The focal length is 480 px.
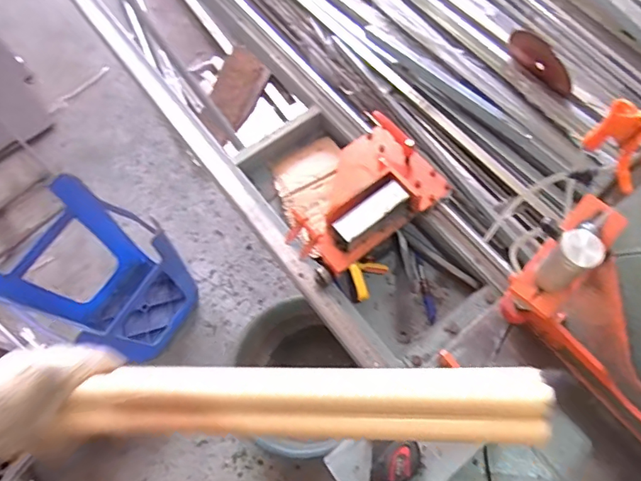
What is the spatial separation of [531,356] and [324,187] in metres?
0.453

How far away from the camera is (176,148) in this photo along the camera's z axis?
169.7 centimetres

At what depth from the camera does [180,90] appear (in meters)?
1.793

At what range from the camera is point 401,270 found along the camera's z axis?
840 mm

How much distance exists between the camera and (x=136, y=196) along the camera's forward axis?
5.470 feet

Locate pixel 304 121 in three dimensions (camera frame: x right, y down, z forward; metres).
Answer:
(-0.030, -0.237, 0.962)

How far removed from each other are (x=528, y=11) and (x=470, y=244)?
1.199 m

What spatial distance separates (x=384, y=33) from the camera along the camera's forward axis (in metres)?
1.689

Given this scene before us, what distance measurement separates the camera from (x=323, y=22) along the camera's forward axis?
1.794 metres

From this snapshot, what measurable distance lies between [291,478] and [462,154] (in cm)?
108.8

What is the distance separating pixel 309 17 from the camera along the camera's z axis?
1.807m

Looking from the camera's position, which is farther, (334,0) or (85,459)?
(334,0)

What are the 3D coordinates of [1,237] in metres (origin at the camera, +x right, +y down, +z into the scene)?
(-0.996, -0.009, 1.603)

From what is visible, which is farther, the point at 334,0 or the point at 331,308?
the point at 334,0

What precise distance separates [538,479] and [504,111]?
1168 mm

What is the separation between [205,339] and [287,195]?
2.347 feet

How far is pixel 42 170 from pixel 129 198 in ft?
1.068

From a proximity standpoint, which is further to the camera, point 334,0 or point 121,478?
point 334,0

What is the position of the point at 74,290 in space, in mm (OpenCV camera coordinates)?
(-765, 156, 1577)

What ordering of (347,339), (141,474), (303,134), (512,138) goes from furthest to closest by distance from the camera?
(512,138) > (141,474) > (303,134) > (347,339)

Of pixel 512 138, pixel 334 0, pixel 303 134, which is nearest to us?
pixel 303 134

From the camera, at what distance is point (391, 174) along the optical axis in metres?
0.761

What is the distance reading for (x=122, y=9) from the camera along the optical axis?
189.4 cm
